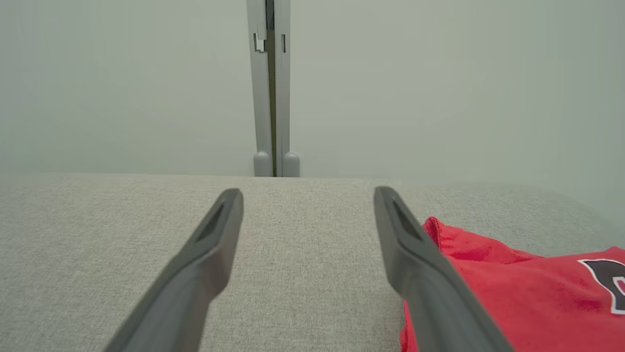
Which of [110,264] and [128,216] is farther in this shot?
[128,216]

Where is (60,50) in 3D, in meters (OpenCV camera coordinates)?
(-0.545, -0.272, 0.672)

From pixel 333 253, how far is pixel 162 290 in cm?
22.8

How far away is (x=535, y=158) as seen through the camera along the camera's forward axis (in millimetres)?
779

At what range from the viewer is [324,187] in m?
0.398

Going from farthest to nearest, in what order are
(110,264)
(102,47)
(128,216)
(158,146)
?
1. (158,146)
2. (102,47)
3. (128,216)
4. (110,264)

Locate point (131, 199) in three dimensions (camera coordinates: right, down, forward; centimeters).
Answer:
(-20.2, 2.6, 35.8)

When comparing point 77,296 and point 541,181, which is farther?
point 541,181

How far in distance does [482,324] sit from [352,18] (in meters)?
0.675

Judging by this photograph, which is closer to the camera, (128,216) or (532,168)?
(128,216)

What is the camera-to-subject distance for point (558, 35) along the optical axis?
2.148 feet

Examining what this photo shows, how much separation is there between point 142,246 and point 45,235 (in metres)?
0.099

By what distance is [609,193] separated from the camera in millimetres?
817

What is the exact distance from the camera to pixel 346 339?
0.217 metres

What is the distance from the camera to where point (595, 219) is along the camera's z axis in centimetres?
37.5

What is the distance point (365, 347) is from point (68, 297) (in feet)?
0.704

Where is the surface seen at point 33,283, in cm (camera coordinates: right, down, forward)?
(-21.6, 8.3, 24.1)

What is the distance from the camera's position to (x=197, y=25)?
2.155 feet

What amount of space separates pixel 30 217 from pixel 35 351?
17.9cm

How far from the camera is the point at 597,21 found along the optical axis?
0.640m

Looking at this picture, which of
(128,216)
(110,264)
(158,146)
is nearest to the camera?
(110,264)

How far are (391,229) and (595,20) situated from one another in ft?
2.700

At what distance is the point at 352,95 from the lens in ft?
2.359
